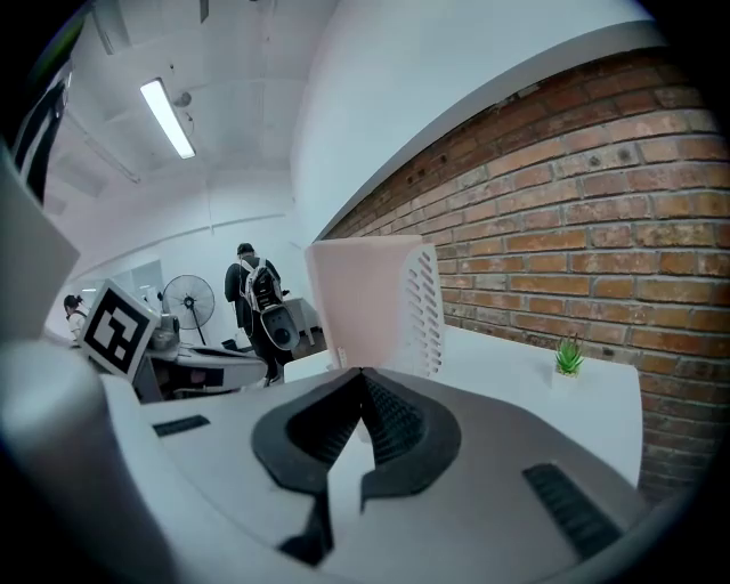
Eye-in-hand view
closer to camera (the spot at pixel 389,384 vs the spot at pixel 488,238) = spot at pixel 389,384
depth separation the spot at pixel 383,127 to the spot at pixel 295,204 (metres) = 2.039
spatial distance the spot at pixel 275,254 to the spot at pixel 488,238 (metres) = 2.822
the spot at pixel 403,314 camera depth (metres) = 0.299
sensor-to-spot at pixel 275,254 distance (metres) = 2.569
viewer distance to the spot at pixel 237,162 (metres) = 2.127
3D distance between the spot at pixel 403,314 and the spot at pixel 295,204 (metres) = 2.942
distance from the spot at pixel 237,162 to the spot at pixel 383,127 (metres) = 3.103
